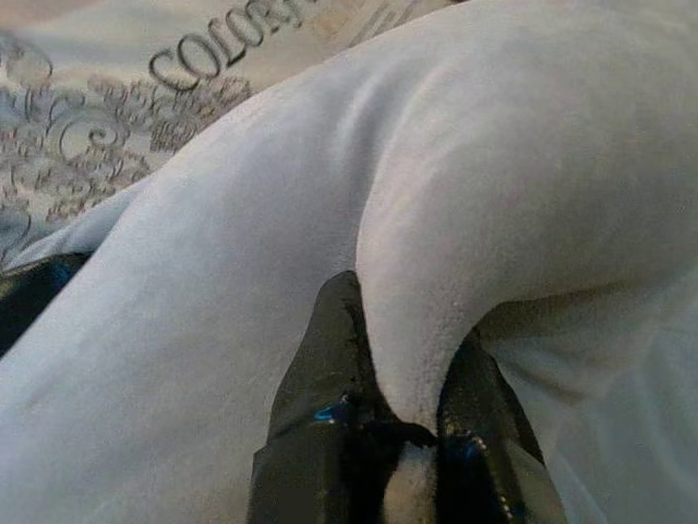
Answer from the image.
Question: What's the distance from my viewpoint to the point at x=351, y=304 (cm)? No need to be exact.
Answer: 7

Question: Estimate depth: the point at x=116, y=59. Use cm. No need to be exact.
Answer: 46

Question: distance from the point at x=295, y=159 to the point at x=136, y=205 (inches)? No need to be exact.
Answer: 2

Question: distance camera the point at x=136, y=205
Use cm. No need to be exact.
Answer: 12

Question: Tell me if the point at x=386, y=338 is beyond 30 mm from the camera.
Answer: yes

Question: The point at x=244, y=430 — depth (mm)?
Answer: 85

